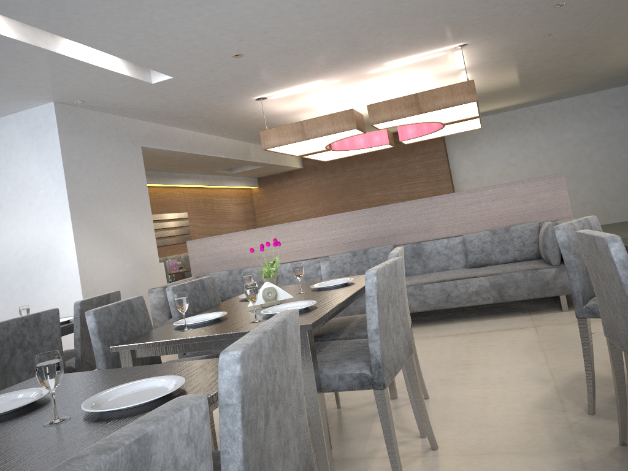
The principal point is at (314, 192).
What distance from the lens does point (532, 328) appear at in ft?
12.0

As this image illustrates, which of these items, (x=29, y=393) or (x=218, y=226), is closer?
(x=29, y=393)

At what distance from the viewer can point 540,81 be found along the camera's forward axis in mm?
8279

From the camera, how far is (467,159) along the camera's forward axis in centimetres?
1105

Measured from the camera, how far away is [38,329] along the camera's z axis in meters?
2.51

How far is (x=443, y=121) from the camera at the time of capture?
6564mm

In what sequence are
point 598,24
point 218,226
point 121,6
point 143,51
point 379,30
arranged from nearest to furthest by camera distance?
point 121,6 < point 143,51 < point 379,30 < point 598,24 < point 218,226

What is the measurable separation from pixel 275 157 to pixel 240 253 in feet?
15.5

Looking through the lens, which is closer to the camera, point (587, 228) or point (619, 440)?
point (619, 440)

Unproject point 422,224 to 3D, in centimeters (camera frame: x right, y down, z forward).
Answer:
(101, 30, 504)

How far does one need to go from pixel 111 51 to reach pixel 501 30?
3.63 meters

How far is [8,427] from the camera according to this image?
1.12 meters

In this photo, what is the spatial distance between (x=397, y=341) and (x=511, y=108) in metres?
9.50

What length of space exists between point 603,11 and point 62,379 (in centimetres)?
565

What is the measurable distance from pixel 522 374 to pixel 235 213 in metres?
8.74

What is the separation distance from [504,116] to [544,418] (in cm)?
940

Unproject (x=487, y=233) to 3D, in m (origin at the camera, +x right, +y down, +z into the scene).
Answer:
(1.47, 0.34, 4.61)

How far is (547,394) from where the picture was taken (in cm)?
246

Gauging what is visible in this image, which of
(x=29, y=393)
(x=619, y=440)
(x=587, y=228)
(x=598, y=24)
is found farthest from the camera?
(x=598, y=24)

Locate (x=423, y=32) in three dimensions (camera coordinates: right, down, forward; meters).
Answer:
(1.00, -1.47, 4.98)

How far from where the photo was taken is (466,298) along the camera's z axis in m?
4.12

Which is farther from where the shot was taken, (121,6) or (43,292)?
(43,292)

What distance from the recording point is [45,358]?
3.56 ft
